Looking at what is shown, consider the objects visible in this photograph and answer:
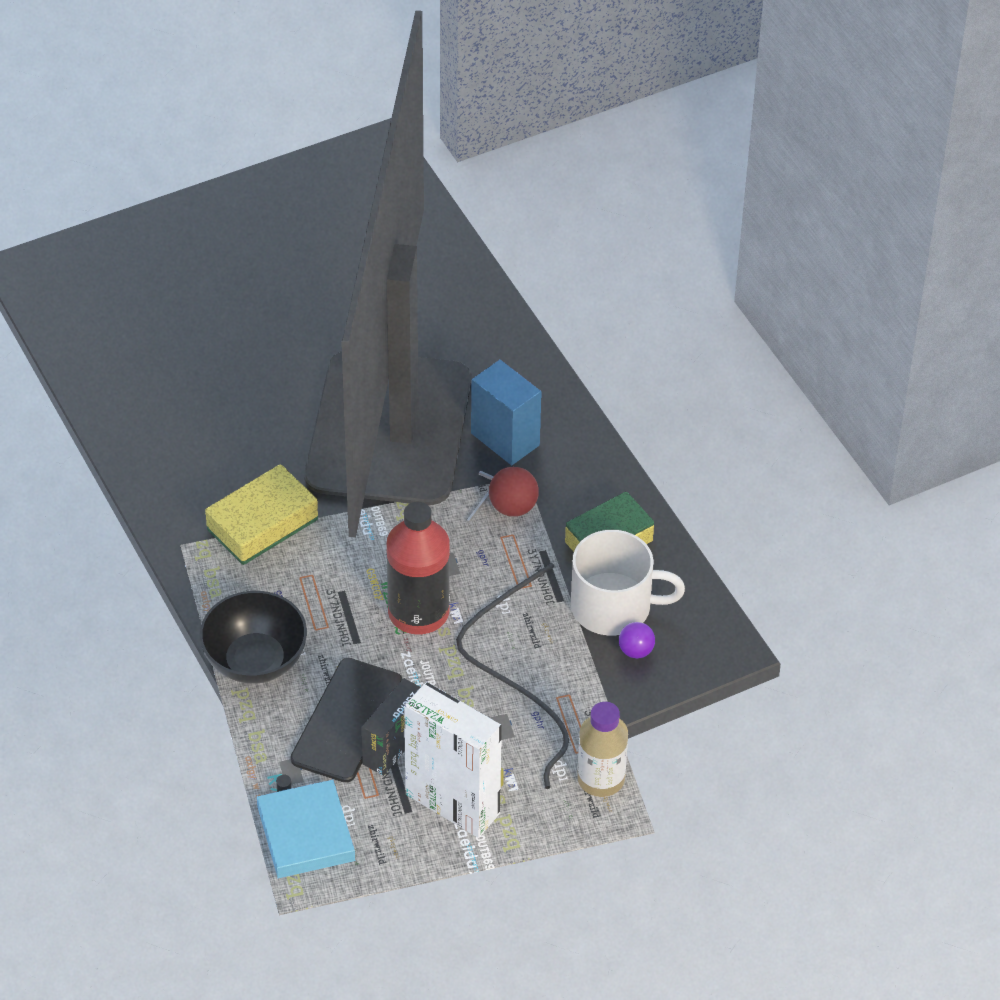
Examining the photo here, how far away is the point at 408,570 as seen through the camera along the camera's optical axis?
3.582 meters

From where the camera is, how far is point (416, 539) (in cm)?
356.6

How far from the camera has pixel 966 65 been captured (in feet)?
14.031

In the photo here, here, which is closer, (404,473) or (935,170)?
(404,473)

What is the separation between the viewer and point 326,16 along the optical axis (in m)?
5.632

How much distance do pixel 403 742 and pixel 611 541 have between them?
13.28 inches

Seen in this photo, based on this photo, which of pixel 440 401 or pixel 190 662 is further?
pixel 190 662

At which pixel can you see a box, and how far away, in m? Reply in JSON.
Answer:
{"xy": [387, 729], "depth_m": 3.496}

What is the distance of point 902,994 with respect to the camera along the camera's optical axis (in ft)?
14.456

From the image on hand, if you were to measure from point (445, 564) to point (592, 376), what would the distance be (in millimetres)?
1546

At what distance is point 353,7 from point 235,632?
7.299 feet

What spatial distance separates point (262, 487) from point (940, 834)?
50.78 inches

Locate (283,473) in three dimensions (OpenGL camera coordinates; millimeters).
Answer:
(-246, 30, -3766)

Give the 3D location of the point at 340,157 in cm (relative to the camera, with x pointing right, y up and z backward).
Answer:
(-20.0, 42.9, -415.2)

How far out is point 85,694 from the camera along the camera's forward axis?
470.8 centimetres

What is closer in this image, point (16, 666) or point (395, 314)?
point (395, 314)

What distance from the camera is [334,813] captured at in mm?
3486

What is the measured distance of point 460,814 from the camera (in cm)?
348.2
